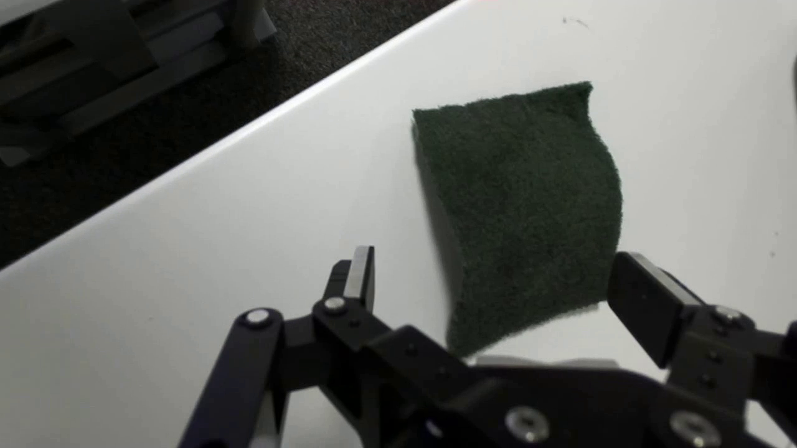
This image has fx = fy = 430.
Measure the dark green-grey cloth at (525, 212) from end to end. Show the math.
Physical size ≈ 14.1 cm
Endpoints: (507, 96), (542, 321)
Apparent size = √((542 - 507)² + (321 - 96)²) = 228 px
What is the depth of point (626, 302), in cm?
15.0
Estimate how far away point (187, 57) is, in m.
0.937
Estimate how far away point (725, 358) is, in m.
0.088
